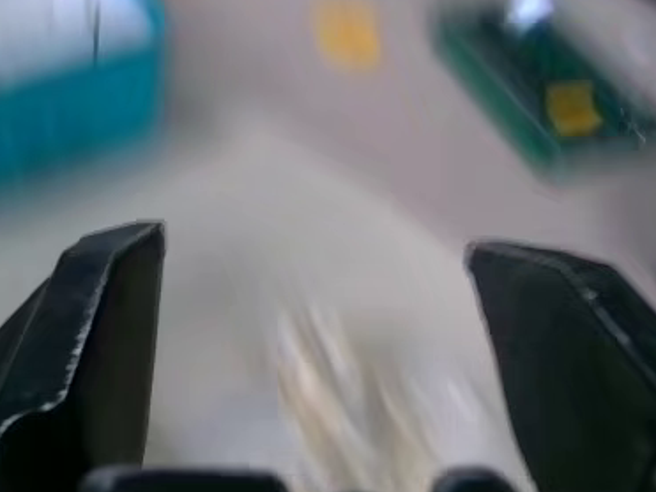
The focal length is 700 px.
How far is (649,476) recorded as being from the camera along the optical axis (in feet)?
0.22

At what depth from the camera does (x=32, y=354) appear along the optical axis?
0.06m

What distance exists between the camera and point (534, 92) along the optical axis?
0.46 metres

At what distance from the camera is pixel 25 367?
0.06m

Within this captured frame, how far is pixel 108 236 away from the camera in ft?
0.28

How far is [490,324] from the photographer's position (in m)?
0.10

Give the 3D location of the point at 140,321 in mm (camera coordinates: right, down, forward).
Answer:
(-23, 9, 84)

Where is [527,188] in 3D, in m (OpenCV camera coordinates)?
(0.118, -0.034, 0.425)

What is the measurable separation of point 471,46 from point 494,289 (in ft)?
1.40

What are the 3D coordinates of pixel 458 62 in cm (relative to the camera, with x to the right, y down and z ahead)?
(9.0, -12.6, 48.6)

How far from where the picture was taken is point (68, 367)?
0.202 ft

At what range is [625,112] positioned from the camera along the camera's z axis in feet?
1.59

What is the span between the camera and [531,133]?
440 mm
